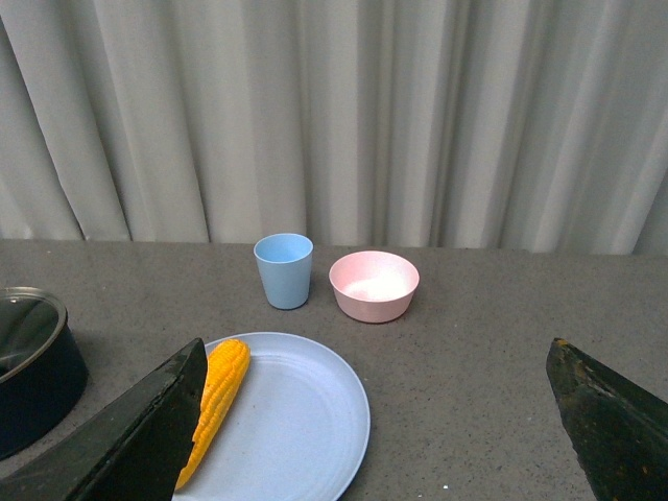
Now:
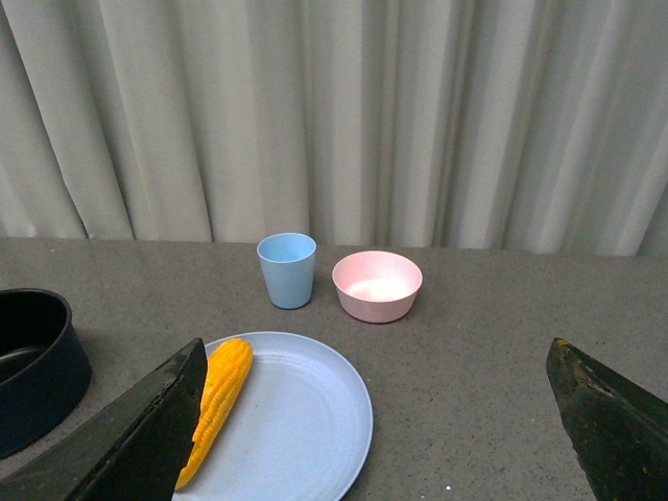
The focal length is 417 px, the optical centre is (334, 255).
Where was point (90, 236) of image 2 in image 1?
[86, 238]
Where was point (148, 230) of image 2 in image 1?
[145, 231]
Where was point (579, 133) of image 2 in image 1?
[575, 132]
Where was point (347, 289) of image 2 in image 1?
[343, 289]
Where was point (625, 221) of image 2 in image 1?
[621, 220]
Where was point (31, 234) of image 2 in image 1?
[28, 236]
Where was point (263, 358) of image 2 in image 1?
[260, 359]
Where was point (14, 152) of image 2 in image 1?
[9, 154]
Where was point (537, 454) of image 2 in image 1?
[533, 452]
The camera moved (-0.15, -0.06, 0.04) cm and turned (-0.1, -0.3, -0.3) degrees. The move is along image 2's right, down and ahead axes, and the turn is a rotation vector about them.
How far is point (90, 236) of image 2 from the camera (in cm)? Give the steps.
Same point in image 1: (86, 238)
Lens distortion: small
With the camera's turn undone = (86, 238) rotated by (0.1, 0.3, 0.3) degrees = (89, 236)
Shift in x = 89 − 90 = -1 px, too small to triangulate
Estimated depth ≈ 75.2 cm
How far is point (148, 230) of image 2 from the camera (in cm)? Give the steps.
Same point in image 1: (145, 231)
Lens distortion: small
With the camera's turn undone = (145, 231) rotated by (0.1, 0.3, 0.3) degrees = (148, 229)
Shift in y = 229 − 230 = -1 px, too small to triangulate
Estimated depth ≈ 74.5 cm
